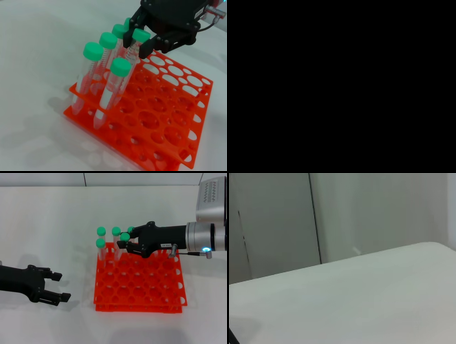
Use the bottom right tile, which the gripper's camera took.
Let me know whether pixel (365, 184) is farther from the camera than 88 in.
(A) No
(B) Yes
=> A
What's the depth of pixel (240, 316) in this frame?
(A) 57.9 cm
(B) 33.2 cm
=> A
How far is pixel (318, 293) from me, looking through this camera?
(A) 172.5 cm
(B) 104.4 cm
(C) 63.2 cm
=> C
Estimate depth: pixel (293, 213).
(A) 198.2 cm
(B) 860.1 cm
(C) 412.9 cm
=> A
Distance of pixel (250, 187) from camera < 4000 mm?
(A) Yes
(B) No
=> A
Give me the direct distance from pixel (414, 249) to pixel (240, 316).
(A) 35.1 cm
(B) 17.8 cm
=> A
